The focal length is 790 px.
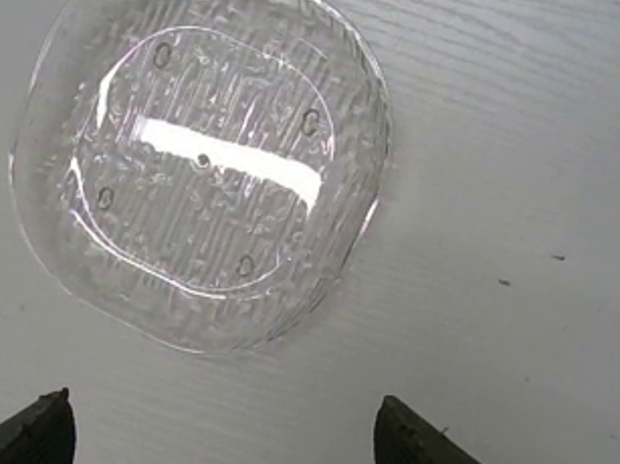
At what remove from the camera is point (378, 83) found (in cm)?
31.2

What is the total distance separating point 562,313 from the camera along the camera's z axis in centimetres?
30.7

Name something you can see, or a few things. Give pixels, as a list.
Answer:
- clear plate [200,200]

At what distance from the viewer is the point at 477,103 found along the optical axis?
0.308 m

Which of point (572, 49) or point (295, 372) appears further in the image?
point (295, 372)

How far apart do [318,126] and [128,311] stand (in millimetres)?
110

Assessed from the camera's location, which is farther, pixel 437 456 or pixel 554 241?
pixel 554 241

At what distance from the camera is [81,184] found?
13.03 inches

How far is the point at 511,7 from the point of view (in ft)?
0.999

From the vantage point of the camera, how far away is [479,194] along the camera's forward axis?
30.9 cm

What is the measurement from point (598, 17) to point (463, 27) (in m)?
0.047

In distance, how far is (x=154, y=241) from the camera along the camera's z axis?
328mm

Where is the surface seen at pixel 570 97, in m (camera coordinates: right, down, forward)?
(0.095, -0.048, 0.303)

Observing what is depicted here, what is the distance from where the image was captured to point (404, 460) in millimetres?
114

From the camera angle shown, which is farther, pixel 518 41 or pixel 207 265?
pixel 207 265

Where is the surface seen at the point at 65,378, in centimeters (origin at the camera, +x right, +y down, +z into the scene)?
(-10.8, 6.4, 33.7)

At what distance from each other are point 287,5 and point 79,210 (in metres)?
0.119

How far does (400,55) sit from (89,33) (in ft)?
0.412
